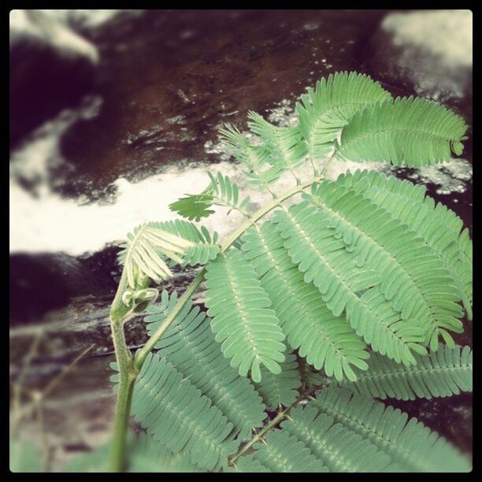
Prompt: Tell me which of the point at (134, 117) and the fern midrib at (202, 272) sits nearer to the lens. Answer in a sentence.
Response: It's the fern midrib at (202, 272).

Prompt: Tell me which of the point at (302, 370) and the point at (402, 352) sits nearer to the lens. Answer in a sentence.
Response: It's the point at (402, 352).

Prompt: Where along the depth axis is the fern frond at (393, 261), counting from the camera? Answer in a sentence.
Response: It's 10.6 inches away.

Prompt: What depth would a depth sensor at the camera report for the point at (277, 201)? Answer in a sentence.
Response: It's 11.4 inches away.

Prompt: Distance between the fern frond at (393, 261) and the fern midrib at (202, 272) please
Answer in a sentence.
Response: They're about 2.9 inches apart.

